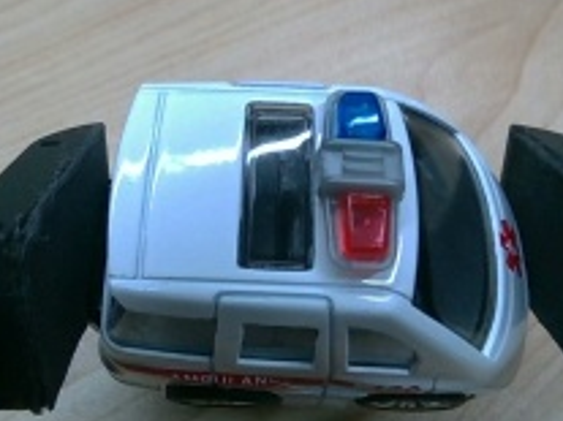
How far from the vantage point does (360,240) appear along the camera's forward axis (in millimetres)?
76

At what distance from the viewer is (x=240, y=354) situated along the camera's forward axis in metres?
0.079

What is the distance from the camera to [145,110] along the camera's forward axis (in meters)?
0.090

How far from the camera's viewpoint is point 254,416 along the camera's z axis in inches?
4.70

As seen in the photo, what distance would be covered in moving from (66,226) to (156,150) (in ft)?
0.055

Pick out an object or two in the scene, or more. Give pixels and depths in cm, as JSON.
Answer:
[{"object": "toy ambulance", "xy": [311, 251], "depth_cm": 7.9}]

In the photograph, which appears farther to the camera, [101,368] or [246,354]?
[101,368]

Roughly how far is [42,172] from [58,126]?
0.079 m

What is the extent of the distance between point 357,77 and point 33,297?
0.387 ft

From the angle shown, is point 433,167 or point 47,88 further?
point 47,88

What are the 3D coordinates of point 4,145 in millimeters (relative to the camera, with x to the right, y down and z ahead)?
(-71, -17, 148)

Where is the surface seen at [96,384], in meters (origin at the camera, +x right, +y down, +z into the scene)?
(-0.038, 0.035, 0.121)

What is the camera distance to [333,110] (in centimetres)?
8.8

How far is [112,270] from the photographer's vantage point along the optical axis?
7.7cm

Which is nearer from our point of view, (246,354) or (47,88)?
(246,354)

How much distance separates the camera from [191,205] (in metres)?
0.081

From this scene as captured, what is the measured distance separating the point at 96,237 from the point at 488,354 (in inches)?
2.29

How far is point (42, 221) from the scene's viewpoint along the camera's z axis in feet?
0.234
